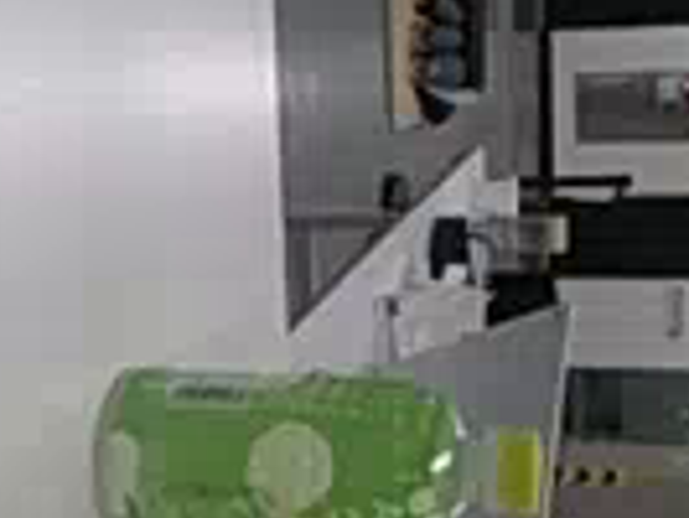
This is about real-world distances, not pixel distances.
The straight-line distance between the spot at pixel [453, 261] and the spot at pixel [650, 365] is eight hundred ninety-eight centimetres.
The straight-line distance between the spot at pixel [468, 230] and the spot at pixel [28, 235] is one hundred thirty-five centimetres.
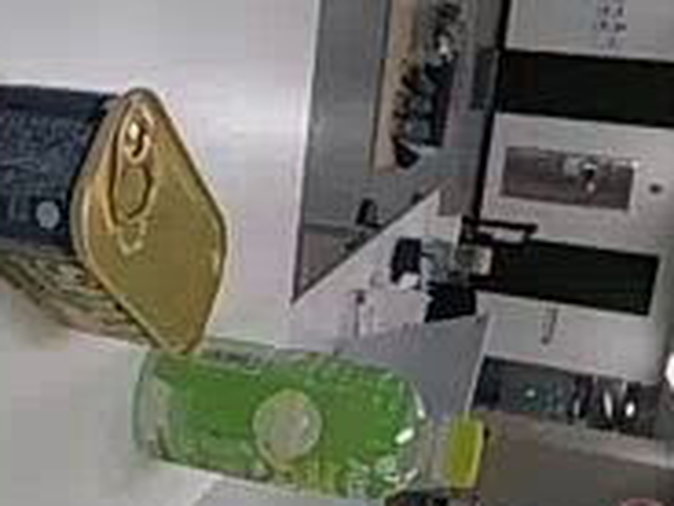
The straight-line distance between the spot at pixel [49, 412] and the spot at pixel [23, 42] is thirteen centimetres.
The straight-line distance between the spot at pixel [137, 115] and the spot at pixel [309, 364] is sixteen centimetres.
